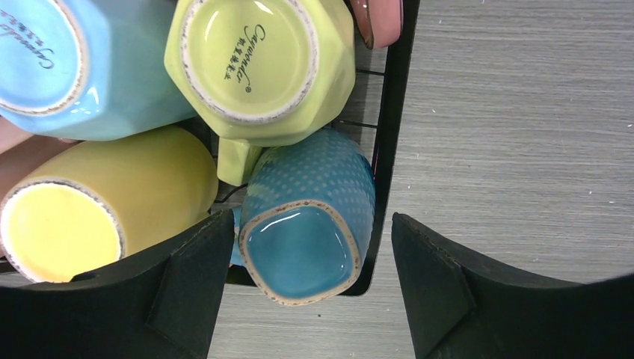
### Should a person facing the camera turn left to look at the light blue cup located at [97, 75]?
no

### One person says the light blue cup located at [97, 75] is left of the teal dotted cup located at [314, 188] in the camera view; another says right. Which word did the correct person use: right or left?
left

